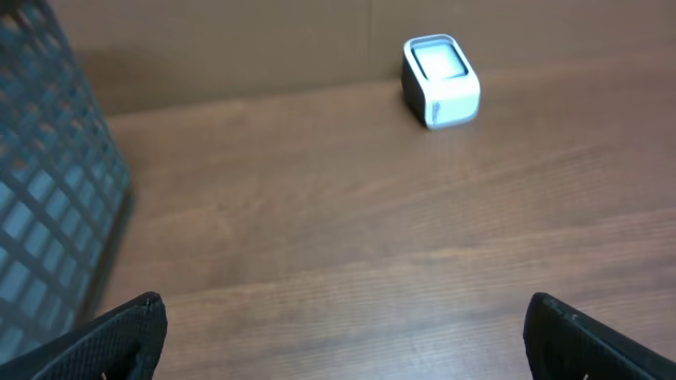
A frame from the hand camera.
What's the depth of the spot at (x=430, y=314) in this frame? Roughly 0.328m from the viewpoint.
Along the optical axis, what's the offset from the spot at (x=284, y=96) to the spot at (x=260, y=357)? -0.305m, approximately.
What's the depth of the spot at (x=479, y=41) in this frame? Depth: 0.612m.
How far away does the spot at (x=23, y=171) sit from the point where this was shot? 0.253m or so.
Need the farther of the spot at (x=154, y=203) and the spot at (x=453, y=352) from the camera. The farther one is the spot at (x=154, y=203).
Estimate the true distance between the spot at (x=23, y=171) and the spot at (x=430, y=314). Around 0.356m.
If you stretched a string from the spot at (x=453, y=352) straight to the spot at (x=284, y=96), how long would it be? About 0.483m.
